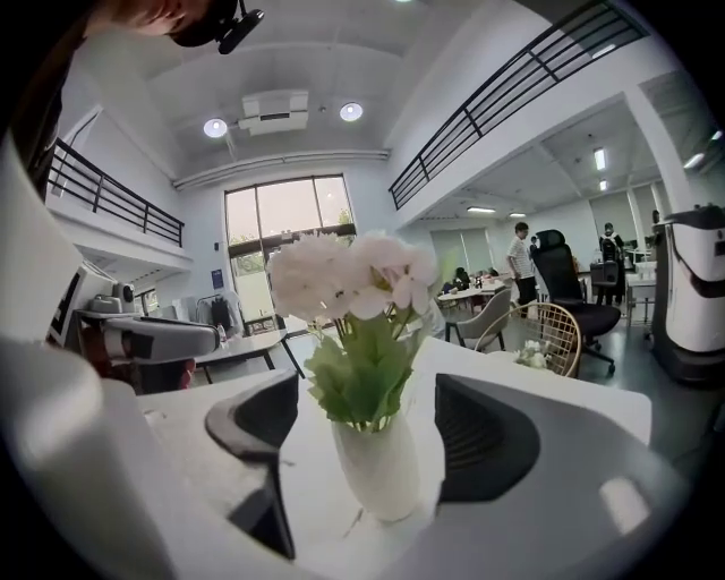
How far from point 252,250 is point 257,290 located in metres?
1.07

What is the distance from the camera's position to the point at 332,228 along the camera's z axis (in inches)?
181.11

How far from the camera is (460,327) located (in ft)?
3.34

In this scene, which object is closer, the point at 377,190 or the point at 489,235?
the point at 377,190

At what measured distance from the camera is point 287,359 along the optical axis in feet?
9.49

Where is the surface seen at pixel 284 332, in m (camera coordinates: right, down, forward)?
(-0.809, 0.442, 1.631)

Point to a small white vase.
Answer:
[380, 466]

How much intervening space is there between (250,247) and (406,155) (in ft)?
15.61

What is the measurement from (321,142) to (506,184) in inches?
193.11

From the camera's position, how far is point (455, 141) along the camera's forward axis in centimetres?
236.8

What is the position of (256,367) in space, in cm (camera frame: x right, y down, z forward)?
(-200.0, 145.9, 271.7)

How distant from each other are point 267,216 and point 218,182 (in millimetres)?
1895

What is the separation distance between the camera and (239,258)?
3.95 m

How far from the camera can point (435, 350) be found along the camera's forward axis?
0.58 metres

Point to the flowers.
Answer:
(352,278)

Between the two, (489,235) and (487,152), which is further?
(489,235)

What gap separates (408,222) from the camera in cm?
438.4

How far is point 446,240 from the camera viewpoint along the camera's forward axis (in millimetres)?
5373

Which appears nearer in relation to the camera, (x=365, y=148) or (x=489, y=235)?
(x=365, y=148)
